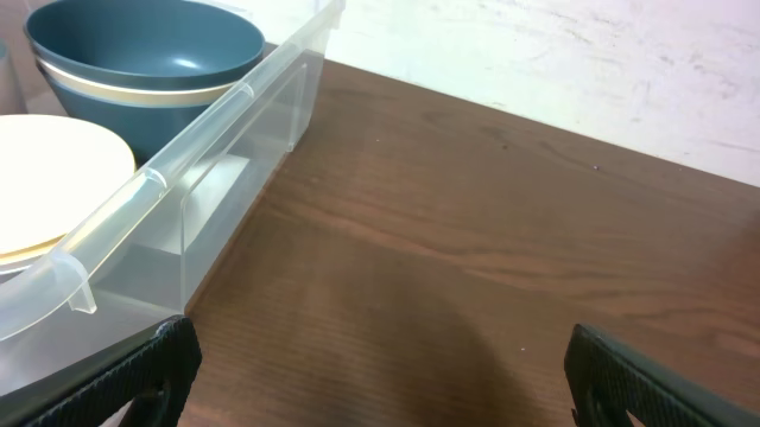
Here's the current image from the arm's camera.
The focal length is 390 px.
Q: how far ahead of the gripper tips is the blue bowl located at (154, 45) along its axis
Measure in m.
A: About 0.329 meters along the axis.
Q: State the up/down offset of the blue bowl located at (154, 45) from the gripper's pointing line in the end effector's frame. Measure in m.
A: Go 0.064 meters up.
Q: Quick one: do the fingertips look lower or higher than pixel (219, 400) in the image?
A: The fingertips are higher in the image.
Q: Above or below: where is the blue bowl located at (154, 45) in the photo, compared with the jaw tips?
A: In the photo, the blue bowl located at (154, 45) is above the jaw tips.
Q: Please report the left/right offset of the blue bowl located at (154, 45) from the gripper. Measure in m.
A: 0.217 meters left or so.
